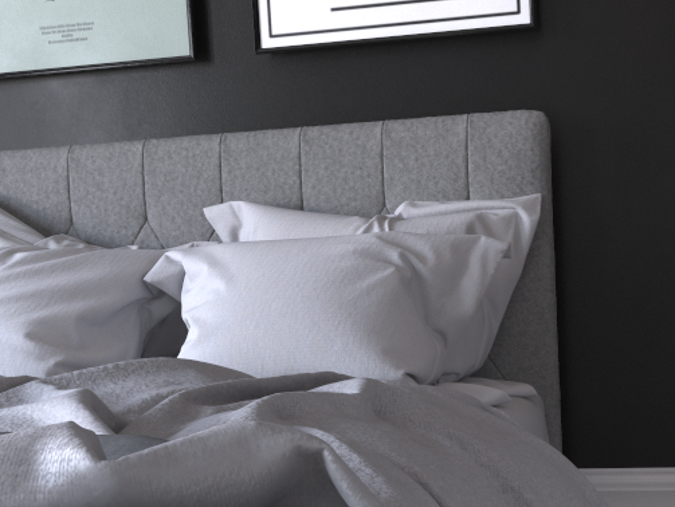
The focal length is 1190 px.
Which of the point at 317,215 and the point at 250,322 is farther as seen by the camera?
the point at 317,215

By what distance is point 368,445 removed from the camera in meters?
1.80

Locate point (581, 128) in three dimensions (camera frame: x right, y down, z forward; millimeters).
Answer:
(657, -337, 3205)

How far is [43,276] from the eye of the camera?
2975mm

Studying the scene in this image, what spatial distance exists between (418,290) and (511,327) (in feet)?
1.44

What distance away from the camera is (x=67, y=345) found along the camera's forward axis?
9.40 ft

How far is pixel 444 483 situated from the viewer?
177 centimetres

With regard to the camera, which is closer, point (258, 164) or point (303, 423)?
point (303, 423)

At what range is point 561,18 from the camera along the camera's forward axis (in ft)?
10.6

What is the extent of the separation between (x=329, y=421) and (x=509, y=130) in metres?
1.44

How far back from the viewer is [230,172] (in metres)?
3.33

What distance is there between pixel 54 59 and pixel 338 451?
2.27m

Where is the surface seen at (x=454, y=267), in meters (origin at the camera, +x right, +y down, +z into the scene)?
(0.27, 0.03, 2.78)

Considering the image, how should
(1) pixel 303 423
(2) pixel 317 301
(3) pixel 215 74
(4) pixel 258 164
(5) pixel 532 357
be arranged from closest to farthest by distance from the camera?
(1) pixel 303 423 < (2) pixel 317 301 < (5) pixel 532 357 < (4) pixel 258 164 < (3) pixel 215 74

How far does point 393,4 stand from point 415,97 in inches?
9.9

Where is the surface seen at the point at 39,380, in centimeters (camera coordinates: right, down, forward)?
(-55, 24, 227)

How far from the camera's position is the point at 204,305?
2739 mm

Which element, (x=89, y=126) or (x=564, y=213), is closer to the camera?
(x=564, y=213)

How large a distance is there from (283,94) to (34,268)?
90 centimetres

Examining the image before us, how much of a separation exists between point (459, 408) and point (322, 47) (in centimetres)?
144

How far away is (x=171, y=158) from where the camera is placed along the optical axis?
11.1 ft

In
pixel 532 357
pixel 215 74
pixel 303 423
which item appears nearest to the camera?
pixel 303 423

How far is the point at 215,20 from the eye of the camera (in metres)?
3.52
